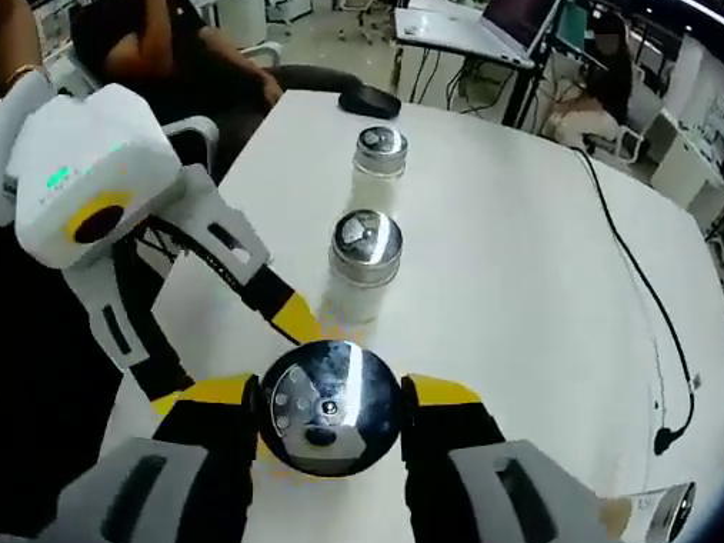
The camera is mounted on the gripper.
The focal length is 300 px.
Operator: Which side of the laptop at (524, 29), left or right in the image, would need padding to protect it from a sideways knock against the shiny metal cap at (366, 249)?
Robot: left
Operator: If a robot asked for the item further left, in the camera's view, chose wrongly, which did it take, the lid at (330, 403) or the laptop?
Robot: the laptop
